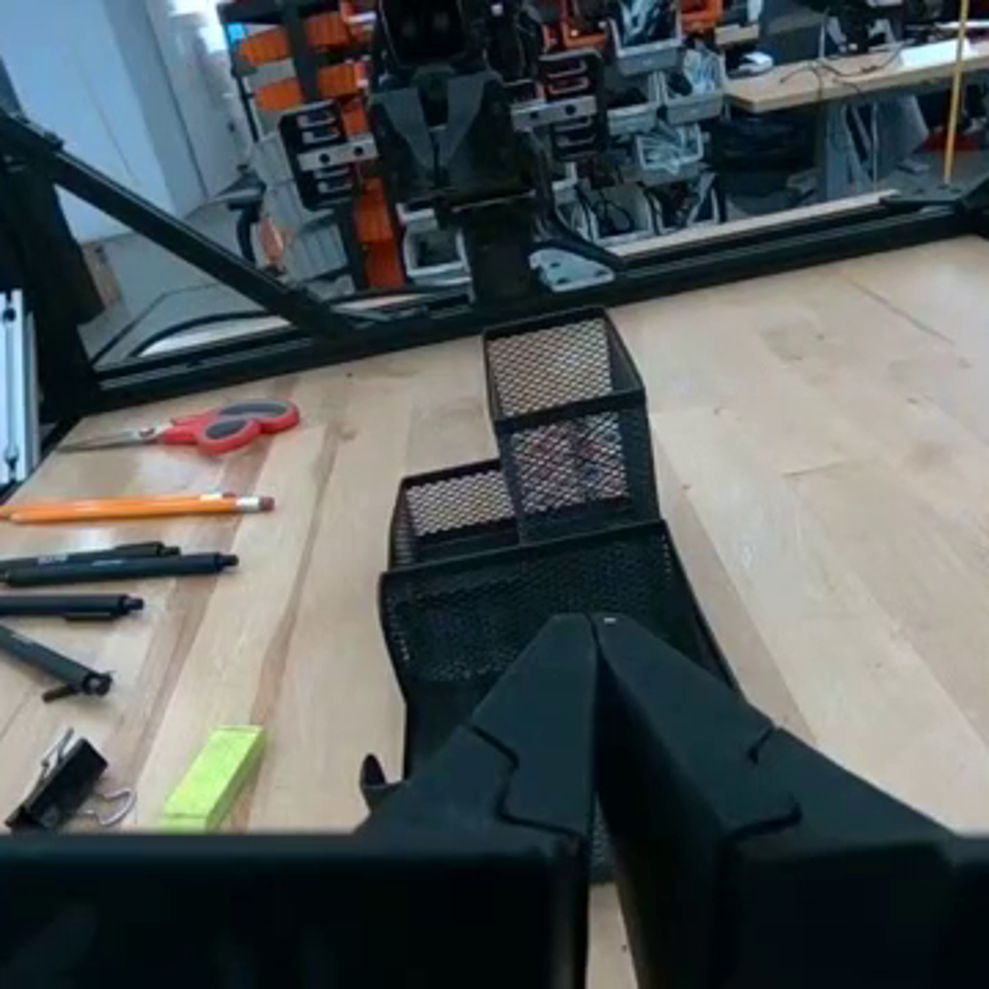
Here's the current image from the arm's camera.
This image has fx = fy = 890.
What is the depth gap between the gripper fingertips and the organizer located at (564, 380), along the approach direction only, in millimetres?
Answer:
227
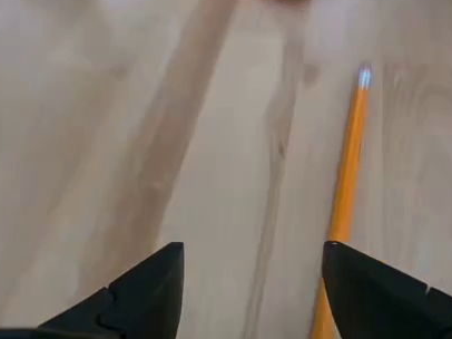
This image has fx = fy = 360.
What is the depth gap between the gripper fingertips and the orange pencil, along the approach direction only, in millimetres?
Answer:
43
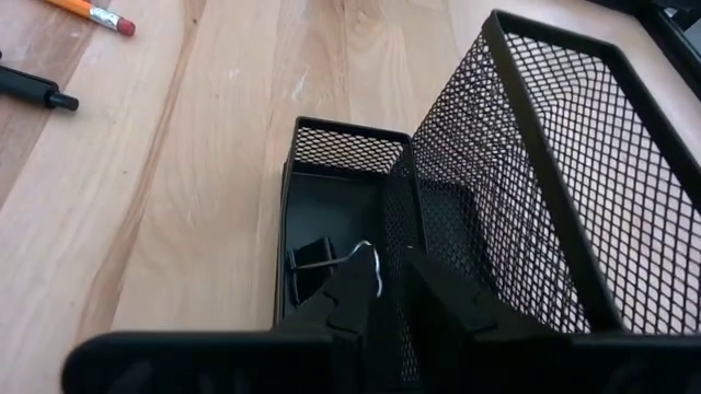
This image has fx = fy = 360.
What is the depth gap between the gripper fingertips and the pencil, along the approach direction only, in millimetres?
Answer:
112
